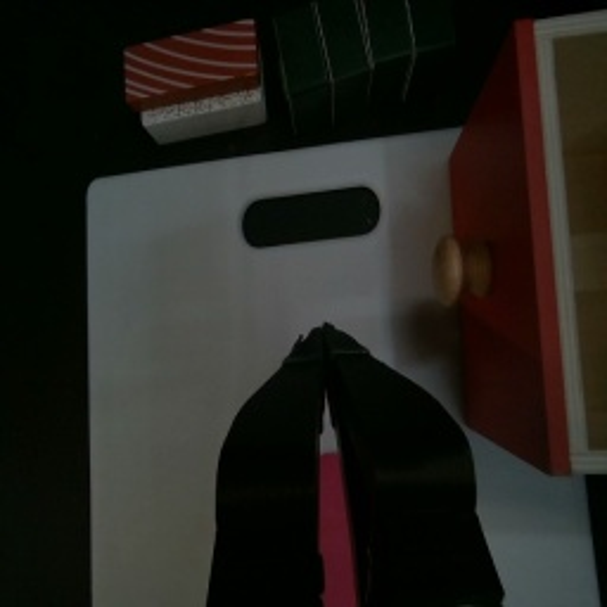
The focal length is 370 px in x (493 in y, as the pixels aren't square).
### From this vantage point, how far off is the white cutting board at 190,356 (inches)?
Roughly 9.4 in.

### What distance is there between the striped red toy food at 190,86 and the white cutting board at 190,356 (inches)?
Roughly 5.0 in.

### Point 126,373 vs the dark sushi roll at 344,53, which is nearer the lens?
The dark sushi roll at 344,53.

### How far would I have to move to get from the dark sushi roll at 344,53 to point 529,197 in a straight line (inches)?
Roughly 5.0 in.

### distance point 34,266 and point 126,373
In inches, please.
Roughly 3.6 in.

### What's the range from the camera to the striped red toy food at 190,86 (inches)?
Roughly 9.0 in.

